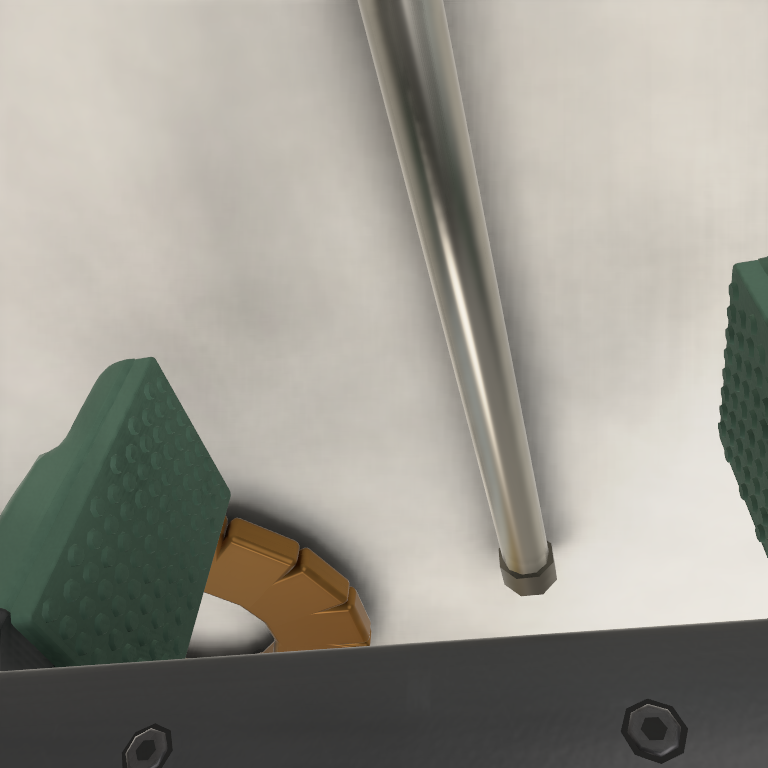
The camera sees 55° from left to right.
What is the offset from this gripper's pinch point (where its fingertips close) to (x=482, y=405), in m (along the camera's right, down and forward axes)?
(0.010, 0.002, 0.020)

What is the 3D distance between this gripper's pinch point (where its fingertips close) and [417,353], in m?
0.029

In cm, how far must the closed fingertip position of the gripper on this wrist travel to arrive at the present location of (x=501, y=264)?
3.1

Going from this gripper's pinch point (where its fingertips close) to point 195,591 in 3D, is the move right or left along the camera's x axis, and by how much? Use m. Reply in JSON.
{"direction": "left", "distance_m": 0.044}

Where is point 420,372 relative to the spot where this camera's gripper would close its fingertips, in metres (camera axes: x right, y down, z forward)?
(-0.002, -0.005, 0.031)

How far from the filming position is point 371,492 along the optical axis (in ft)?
0.624

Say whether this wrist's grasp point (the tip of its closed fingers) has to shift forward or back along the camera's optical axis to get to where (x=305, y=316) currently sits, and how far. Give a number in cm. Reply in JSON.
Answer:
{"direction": "forward", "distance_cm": 2.3}

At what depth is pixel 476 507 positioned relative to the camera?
192 mm

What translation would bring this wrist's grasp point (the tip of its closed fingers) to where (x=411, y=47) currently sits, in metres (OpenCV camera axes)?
(-0.006, -0.051, -0.025)

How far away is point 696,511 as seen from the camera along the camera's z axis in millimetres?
187

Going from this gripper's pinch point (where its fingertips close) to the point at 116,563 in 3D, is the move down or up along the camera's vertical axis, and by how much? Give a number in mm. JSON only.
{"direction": "down", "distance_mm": 25}

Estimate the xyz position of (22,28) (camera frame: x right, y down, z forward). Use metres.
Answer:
(-0.059, -0.058, 0.119)

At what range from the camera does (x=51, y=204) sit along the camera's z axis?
5.52 inches

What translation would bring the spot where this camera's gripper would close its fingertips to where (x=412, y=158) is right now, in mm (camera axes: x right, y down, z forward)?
(-6, -38, -13)

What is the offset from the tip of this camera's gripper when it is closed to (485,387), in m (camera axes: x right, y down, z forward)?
(0.010, -0.001, 0.016)

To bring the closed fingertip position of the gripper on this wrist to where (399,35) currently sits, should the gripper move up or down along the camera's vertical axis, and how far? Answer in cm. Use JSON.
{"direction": "up", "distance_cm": 5.2}

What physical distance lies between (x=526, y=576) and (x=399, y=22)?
136 mm

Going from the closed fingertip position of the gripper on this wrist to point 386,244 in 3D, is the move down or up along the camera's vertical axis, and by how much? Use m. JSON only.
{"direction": "up", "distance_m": 0.029}
